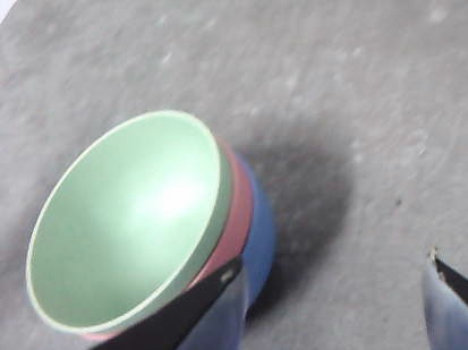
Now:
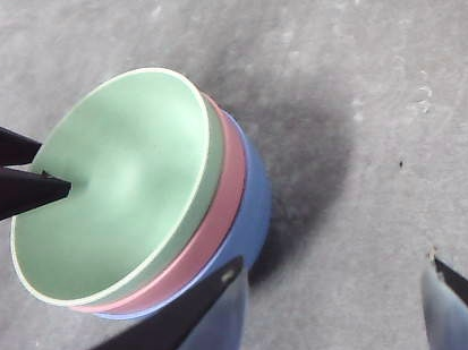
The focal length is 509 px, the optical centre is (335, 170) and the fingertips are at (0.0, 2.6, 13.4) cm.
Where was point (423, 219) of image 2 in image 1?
[420, 254]
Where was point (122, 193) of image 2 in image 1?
[134, 228]
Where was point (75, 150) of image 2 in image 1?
[90, 186]
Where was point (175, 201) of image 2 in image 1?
[184, 235]
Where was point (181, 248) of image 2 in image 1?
[192, 278]
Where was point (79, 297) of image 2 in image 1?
[92, 324]
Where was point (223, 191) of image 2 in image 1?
[232, 224]
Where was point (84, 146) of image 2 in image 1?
[99, 183]
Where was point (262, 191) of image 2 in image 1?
[267, 226]
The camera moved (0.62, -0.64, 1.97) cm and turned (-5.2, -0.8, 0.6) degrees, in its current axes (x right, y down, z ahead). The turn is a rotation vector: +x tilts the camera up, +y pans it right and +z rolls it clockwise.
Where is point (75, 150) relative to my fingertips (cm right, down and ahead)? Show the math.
In image 1: (90, 186)
Lens distortion: small
With the camera's turn undone = (90, 186) rotated by (5.2, 0.8, -0.6) degrees = (98, 142)
Shift in x = 98 - 75 = 23 px
Pixels from centre = 98 - 335 = -237 px
Depth = (focal length · move right - pixels from centre · move ahead) / shift = (509 · 0.62 - (-237) · 1.97) / 23 = (315.58 - (-466.89)) / 23 = 782.47 / 23 = 34.0 cm
Right of the camera ≈ -17.2 cm
Down from the camera ≈ -1.4 cm
Offset = (right, down, depth) - fingertips = (-17.2, -1.4, 34.0) - (0.0, 2.6, 13.4) = (-17.2, -4.0, 20.6) cm
Would the fingertips close on that exact spot? no
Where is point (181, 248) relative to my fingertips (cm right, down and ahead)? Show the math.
In image 1: (192, 278)
Lens distortion: small
With the camera's turn undone = (192, 278) rotated by (5.2, 0.8, -0.6) degrees = (203, 232)
Shift in x = 203 - 181 = 22 px
Pixels from centre = 203 - 335 = -132 px
Depth = (focal length · move right - pixels from centre · move ahead) / shift = (509 · 0.62 - (-132) · 1.97) / 22 = (315.58 - (-260.04)) / 22 = 575.62 / 22 = 26.2 cm
Right of the camera = (x - centre x) · depth / focal length = (181 - 335) · 26.2 / 509 = -7.9 cm
Down from the camera = (y - centre y) · depth / focal length = (248 - 170) · 26.2 / 509 = 4.0 cm
Offset = (right, down, depth) - fingertips = (-7.9, 4.0, 26.2) - (0.0, 2.6, 13.4) = (-7.9, 1.4, 12.8) cm
Would the fingertips close on that exact spot? no
